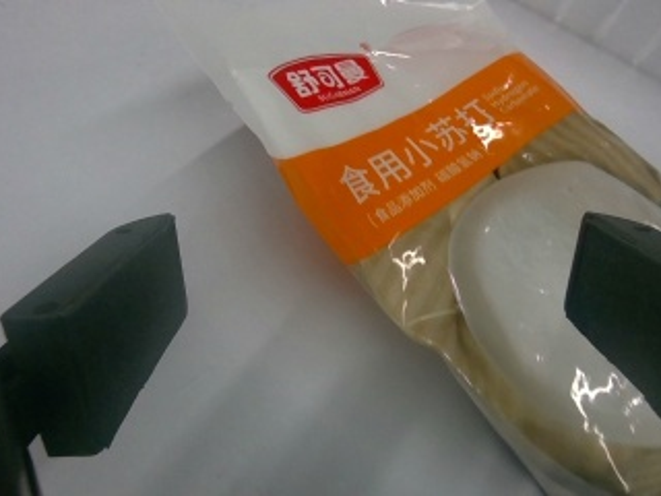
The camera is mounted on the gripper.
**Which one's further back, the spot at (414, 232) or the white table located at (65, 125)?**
the white table located at (65, 125)

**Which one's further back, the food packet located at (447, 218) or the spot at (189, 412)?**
the food packet located at (447, 218)

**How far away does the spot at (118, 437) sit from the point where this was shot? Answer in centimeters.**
11.8cm

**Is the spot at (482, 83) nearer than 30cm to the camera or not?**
yep

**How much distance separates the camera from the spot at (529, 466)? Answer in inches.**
4.9in

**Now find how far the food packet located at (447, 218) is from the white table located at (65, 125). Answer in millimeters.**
140mm

